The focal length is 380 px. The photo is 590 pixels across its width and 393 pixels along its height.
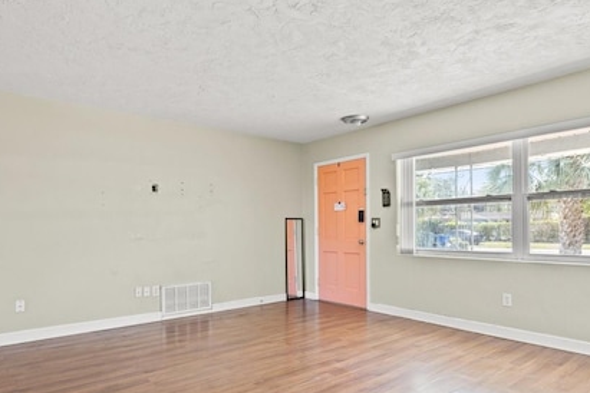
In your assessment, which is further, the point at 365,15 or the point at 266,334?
the point at 266,334

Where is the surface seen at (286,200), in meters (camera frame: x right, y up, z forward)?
(-0.15, -0.09, 6.24)

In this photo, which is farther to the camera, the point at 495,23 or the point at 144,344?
the point at 144,344

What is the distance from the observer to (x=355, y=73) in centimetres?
352

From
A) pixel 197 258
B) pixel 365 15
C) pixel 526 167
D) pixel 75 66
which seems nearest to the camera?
pixel 365 15

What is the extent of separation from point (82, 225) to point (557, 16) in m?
4.70

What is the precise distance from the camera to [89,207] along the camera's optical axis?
433 cm

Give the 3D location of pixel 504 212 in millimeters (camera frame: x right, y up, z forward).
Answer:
(2210, -194, 4044)

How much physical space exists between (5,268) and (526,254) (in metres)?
5.29

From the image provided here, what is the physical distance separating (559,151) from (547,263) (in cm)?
107

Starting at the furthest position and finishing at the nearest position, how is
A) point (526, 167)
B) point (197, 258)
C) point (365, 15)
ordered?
point (197, 258), point (526, 167), point (365, 15)

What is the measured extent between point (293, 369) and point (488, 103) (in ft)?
11.1

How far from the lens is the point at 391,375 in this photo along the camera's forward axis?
289 cm

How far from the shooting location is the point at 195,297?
503cm

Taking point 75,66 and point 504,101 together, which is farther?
point 504,101

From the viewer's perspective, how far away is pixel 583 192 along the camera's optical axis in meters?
3.51

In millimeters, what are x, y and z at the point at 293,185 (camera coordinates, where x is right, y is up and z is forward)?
(-31, 149, 6357)

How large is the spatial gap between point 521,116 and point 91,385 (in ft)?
15.0

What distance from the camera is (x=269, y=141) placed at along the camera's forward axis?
6104mm

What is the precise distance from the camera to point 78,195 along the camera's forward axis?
426cm

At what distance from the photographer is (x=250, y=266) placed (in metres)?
5.68

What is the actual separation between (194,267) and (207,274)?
0.73 ft

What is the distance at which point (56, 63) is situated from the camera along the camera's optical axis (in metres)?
3.23
